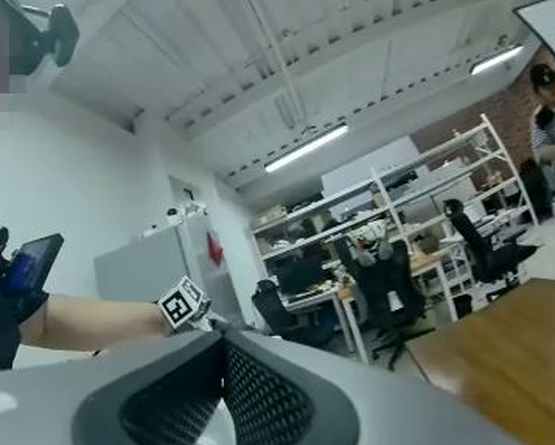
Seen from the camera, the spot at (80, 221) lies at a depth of 1.03 metres.
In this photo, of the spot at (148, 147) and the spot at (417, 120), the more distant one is the spot at (417, 120).
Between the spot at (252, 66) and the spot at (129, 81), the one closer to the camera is the spot at (129, 81).
